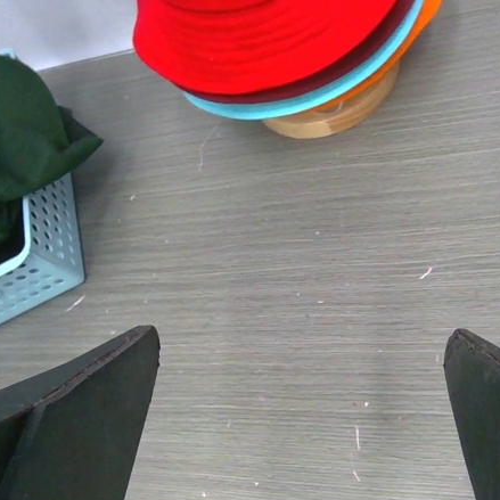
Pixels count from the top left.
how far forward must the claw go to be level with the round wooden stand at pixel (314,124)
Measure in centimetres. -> 31.8 cm
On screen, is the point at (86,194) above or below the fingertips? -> Above
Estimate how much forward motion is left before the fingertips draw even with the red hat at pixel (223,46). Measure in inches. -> 10.0 in
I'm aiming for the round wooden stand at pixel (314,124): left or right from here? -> Right
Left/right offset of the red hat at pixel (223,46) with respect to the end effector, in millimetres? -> 53 mm to the left
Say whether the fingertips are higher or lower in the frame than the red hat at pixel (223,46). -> Lower
